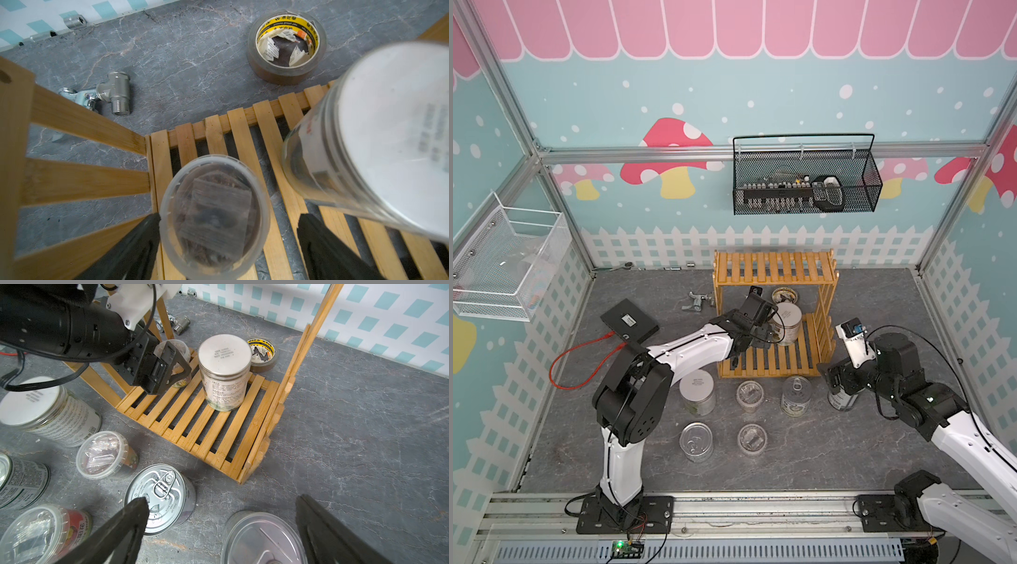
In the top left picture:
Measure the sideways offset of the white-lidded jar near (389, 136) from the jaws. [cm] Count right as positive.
6.9
